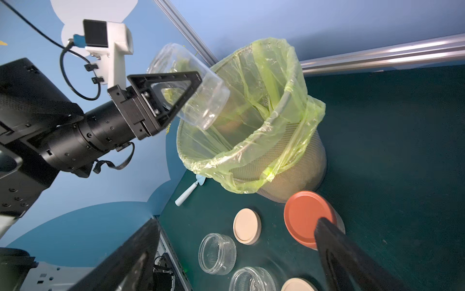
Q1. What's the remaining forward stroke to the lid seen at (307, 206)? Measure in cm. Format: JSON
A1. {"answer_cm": 14.5}

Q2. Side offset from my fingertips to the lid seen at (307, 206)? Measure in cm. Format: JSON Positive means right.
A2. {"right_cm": 13.0}

